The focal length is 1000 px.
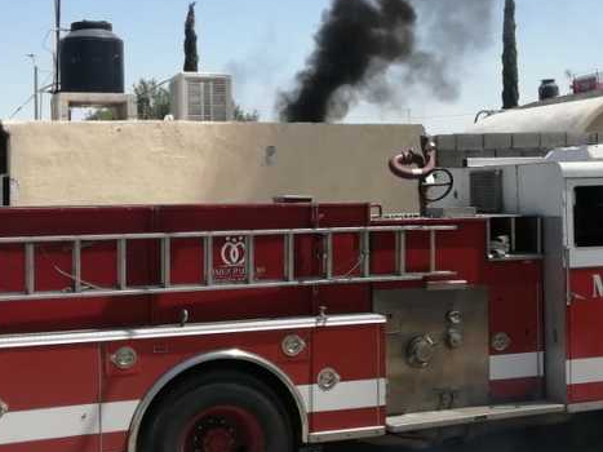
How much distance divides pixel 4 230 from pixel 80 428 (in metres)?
1.39

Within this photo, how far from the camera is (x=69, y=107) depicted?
15.8 metres

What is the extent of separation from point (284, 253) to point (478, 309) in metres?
1.73

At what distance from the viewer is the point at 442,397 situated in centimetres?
786

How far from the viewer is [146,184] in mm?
12995

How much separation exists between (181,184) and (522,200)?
5725 mm

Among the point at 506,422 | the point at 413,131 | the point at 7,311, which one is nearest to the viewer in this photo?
the point at 7,311

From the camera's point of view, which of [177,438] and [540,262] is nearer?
[177,438]

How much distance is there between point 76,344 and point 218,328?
0.96 m

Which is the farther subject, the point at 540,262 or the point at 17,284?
the point at 540,262

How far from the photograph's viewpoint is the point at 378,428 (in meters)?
7.48

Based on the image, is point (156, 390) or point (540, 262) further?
point (540, 262)

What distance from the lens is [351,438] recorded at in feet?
24.3

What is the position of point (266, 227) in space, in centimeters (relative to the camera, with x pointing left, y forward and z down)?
(25, 731, 1)

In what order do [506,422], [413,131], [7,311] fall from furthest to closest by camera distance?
[413,131]
[506,422]
[7,311]

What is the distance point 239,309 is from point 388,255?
1.22 metres

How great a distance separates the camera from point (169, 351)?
693 centimetres

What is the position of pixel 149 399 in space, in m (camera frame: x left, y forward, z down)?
(1.02, 6.88, 1.17)

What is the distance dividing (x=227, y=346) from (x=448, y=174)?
325 centimetres

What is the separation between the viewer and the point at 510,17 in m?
35.4

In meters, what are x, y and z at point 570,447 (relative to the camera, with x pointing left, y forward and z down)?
(-2.38, 8.85, 1.96)

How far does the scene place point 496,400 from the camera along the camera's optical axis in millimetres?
8060

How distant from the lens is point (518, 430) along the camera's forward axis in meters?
9.39
